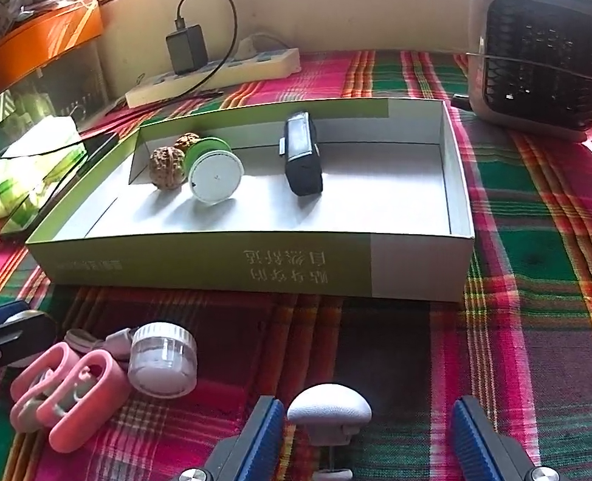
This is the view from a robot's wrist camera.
Input: Need the closer of the small white mushroom-shaped knob at (329, 410) and the fan heater at (544, 61) to the camera.
Output: The small white mushroom-shaped knob
Input: How do the spot at (419, 376) and the spot at (247, 123) compare, which is closer to the camera?
Output: The spot at (419, 376)
Input: Figure out whether the spot at (313, 307) or the spot at (552, 420) is nearer the camera.
Output: The spot at (552, 420)
Input: How far back from the lens is the spot at (377, 168)? Roughly is fine.
Output: 0.23 metres
Input: Roughly how far is the fan heater at (544, 61) from the small white mushroom-shaped knob at (329, 410) in the actual scene? Roughly is fine.
Output: 0.27 metres
